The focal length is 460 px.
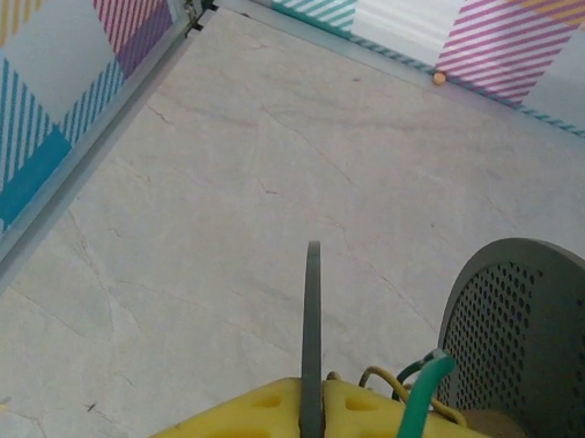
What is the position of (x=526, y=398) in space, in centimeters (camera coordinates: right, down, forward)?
(6.8, 5.2, 12.6)

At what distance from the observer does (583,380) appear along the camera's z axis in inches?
3.99

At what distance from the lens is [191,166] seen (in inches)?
14.51

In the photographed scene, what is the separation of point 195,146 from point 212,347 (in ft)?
0.534

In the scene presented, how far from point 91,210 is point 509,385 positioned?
12.28 inches

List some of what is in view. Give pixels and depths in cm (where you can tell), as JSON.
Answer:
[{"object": "black spool", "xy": [560, 359], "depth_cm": 11.1}, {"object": "green cable", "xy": [405, 433]}]

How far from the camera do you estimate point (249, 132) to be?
38.4 cm

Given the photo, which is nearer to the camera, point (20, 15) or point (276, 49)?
point (20, 15)

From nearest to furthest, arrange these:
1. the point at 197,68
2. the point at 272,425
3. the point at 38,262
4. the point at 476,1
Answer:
the point at 272,425 → the point at 38,262 → the point at 476,1 → the point at 197,68

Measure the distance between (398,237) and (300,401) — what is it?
0.934ft

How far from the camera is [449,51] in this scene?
41.0 cm

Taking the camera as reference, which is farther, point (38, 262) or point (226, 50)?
point (226, 50)

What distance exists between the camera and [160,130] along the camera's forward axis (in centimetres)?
38.1

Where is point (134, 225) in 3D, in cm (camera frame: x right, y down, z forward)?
(-11.8, 0.5, 34.6)

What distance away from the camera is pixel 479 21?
37.3 centimetres

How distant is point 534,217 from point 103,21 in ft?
1.302

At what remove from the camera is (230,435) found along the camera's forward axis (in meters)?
0.070

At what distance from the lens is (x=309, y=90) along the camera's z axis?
403 mm
